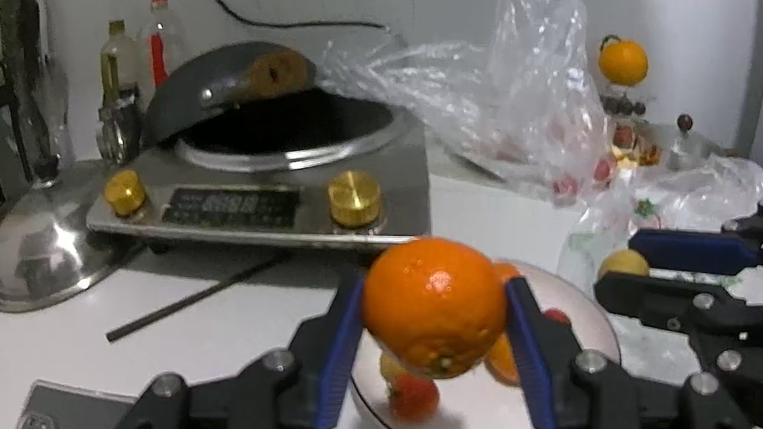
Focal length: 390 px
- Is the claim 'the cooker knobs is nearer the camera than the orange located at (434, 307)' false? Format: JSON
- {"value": "yes"}
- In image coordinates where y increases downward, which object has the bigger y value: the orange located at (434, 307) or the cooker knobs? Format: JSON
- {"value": "the orange"}
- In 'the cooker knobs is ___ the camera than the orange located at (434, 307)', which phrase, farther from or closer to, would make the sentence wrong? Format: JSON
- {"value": "closer to"}
